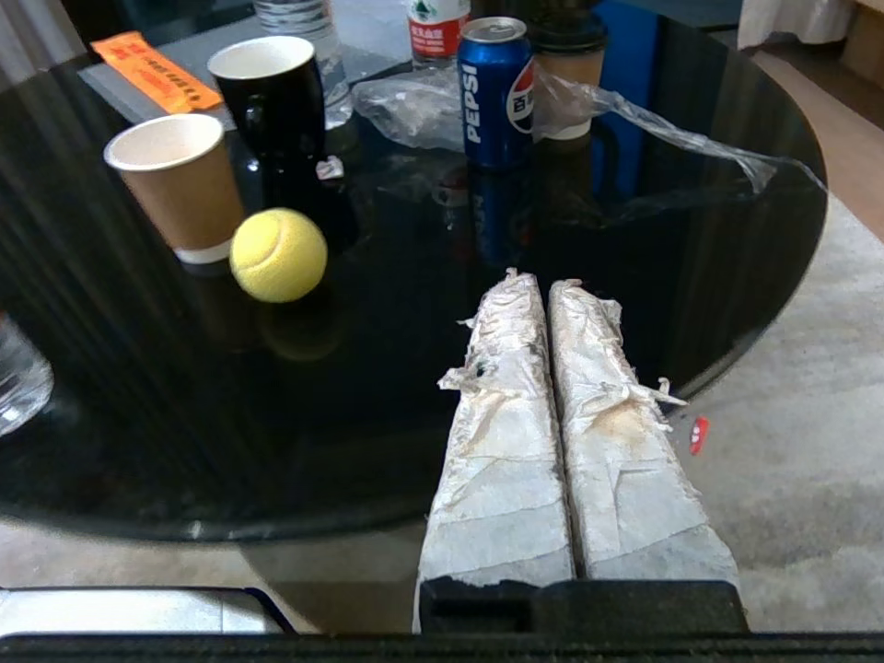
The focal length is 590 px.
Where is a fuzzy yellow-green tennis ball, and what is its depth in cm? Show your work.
Pixel: (279, 242)
Opposite edges: (231, 248), (325, 263)
Size in the image = sqrt((325 - 231)^2 + (263 - 248)^2) = 95 px
Real size: about 6.3 cm
Distance = focal length * real size / size in the image = 590 * 6.3 / 95 = 39.1 cm
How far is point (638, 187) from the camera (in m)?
0.532
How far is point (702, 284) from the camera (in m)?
0.442
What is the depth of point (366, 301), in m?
0.443
